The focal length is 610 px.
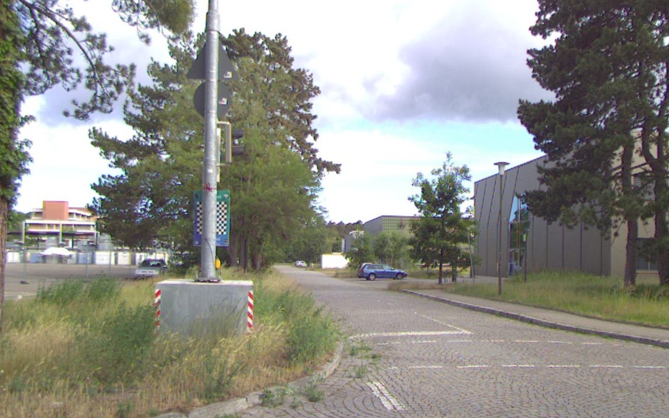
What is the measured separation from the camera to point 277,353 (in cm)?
823

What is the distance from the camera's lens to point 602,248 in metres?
41.2

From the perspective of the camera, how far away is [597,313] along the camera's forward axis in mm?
16783

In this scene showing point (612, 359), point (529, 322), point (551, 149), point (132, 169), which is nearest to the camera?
point (612, 359)

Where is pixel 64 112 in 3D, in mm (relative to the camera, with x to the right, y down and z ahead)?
(-6891, -2364, 15839)

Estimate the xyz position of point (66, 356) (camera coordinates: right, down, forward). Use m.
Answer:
(-2.89, 1.53, 6.51)

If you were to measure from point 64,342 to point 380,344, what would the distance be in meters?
5.61

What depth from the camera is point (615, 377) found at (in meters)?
7.99

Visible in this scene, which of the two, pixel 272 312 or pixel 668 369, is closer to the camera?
pixel 668 369

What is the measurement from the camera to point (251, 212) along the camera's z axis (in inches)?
1652

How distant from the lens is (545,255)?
49.5 m

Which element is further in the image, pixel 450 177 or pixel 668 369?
pixel 450 177

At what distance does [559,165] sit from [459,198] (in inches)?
349

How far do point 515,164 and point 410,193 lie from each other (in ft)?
69.3

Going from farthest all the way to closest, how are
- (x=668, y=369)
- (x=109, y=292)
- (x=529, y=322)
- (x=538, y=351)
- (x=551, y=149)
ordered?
1. (x=551, y=149)
2. (x=529, y=322)
3. (x=109, y=292)
4. (x=538, y=351)
5. (x=668, y=369)

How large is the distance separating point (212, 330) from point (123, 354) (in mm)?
1765

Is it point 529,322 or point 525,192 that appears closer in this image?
point 529,322

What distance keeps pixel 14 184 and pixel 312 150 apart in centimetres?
4465

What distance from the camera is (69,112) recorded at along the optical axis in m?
16.0

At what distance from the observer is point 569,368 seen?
870 cm

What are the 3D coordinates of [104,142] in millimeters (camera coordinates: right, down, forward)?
(-16861, -4611, 45163)

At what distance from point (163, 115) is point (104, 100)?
30735 millimetres

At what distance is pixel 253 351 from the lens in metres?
7.32
